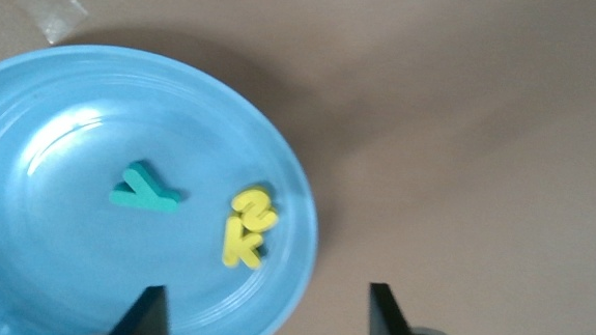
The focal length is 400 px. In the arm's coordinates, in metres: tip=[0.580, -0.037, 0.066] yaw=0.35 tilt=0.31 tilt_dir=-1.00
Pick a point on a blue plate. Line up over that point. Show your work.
Blue plate: pixel (52, 202)
Spot straight below the gripper: (267, 216)
Error right in the picture ≈ -0.114 m
Error up in the picture ≈ 0.013 m
Picture right, in the arm's axes = (cos(yaw), sin(yaw)) = (cos(0.35), sin(0.35)) = (0.939, 0.343)
Picture up, in the arm's axes = (-sin(yaw), cos(yaw)) = (-0.343, 0.939)
Move = error right * picture right + error up * picture up = -0.114 * (0.939, 0.343) + 0.013 * (-0.343, 0.939) = (-0.112, -0.027) m
Goal = tip + move = (0.580, -0.037) + (-0.112, -0.027) = (0.468, -0.064) m
Distance to move = sqrt((-0.112)^2 + (-0.027)^2) = 0.115 m
Lined up to begin with (within 0.02 m)? 0.115 >= 0.02, so no
